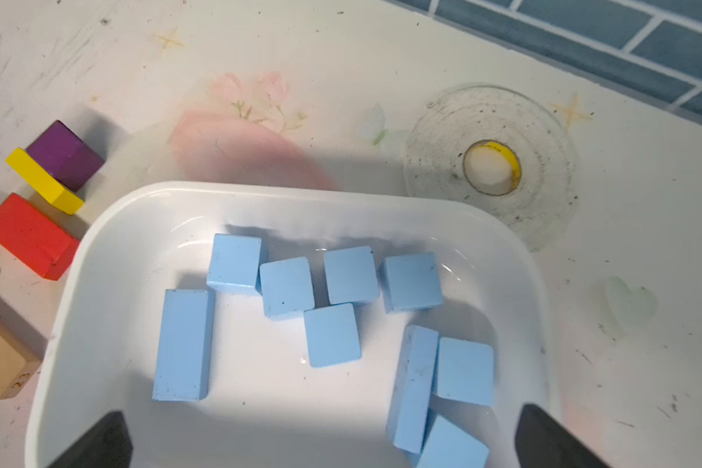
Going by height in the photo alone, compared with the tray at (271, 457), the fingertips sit higher.
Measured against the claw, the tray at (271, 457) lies left.
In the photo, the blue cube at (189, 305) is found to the left of the gripper.
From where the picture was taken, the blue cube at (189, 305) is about 0.244 metres away.
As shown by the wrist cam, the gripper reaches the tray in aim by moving down.
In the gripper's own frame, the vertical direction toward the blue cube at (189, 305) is down.
